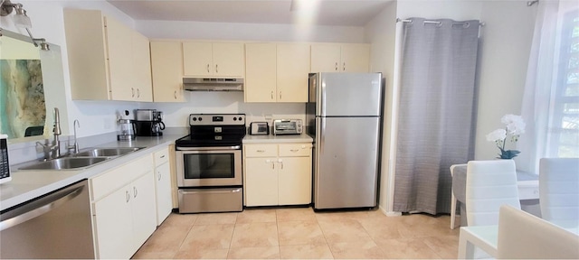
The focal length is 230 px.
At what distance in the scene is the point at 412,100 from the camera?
8.13 ft

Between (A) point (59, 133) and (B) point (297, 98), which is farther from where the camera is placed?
(B) point (297, 98)

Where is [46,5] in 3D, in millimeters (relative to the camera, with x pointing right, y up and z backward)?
(-1885, 965, -1809)

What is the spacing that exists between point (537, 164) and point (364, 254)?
5.65ft

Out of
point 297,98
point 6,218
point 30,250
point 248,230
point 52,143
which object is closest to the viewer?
point 6,218

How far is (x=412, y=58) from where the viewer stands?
2418 millimetres

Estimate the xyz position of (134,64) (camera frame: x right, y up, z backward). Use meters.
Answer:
(-1.62, 0.69, -2.44)

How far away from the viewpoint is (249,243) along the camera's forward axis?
85.0 inches

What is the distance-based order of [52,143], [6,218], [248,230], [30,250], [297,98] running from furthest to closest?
1. [297,98]
2. [248,230]
3. [52,143]
4. [30,250]
5. [6,218]

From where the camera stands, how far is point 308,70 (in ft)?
9.75

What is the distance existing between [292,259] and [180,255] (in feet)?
3.15

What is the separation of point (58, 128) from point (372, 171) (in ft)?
9.64

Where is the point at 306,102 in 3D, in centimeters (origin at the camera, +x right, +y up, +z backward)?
(23, 37, -314)

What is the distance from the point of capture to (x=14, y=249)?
1.34m

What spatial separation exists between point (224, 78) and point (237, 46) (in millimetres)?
430

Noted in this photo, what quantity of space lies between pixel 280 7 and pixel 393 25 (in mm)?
1251

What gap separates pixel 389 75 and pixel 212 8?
216 cm

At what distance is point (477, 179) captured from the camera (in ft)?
4.38

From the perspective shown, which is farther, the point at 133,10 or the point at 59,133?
the point at 133,10

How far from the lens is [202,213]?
273 cm

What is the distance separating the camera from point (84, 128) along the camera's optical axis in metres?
2.17

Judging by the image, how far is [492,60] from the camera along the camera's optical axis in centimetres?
242

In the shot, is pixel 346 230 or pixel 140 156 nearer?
pixel 140 156
